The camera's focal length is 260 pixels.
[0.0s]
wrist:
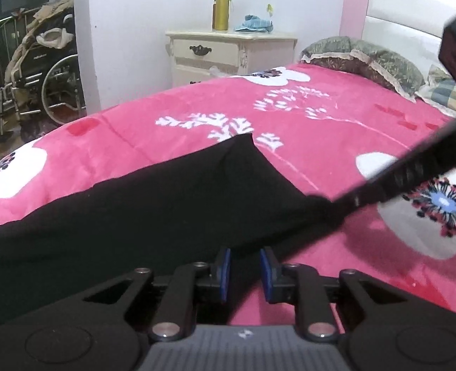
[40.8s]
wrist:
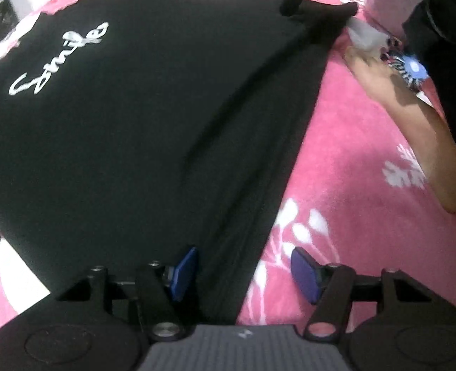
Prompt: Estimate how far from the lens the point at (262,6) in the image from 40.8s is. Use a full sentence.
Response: The distance from the camera to the point at (262,6) in the image from 40.8s is 0.302 meters.

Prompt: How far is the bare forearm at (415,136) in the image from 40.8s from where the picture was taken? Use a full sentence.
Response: The scene depth at the bare forearm at (415,136) in the image from 40.8s is 0.187 meters.

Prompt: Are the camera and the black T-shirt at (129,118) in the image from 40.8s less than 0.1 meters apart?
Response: no

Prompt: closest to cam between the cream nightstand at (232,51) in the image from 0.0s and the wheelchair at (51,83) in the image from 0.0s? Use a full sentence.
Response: Comparing how far the cream nightstand at (232,51) in the image from 0.0s and the wheelchair at (51,83) in the image from 0.0s are from the camera, the nearer is the cream nightstand.

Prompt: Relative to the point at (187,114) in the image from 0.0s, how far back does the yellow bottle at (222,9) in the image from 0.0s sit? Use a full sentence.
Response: The camera's distance to the yellow bottle at (222,9) in the image from 0.0s is greater than its distance to the point at (187,114) in the image from 0.0s by 0.726 meters.

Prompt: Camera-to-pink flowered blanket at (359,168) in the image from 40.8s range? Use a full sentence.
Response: Relative to the camera, the pink flowered blanket at (359,168) in the image from 40.8s sits at a depth of 0.175 meters.

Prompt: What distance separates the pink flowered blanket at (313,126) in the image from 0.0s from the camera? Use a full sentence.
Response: The camera sees the pink flowered blanket at (313,126) in the image from 0.0s at a depth of 0.365 meters.

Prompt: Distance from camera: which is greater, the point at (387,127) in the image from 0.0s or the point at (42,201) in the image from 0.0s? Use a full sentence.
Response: Of the point at (387,127) in the image from 0.0s and the point at (42,201) in the image from 0.0s, the camera is farther from the point at (387,127) in the image from 0.0s.

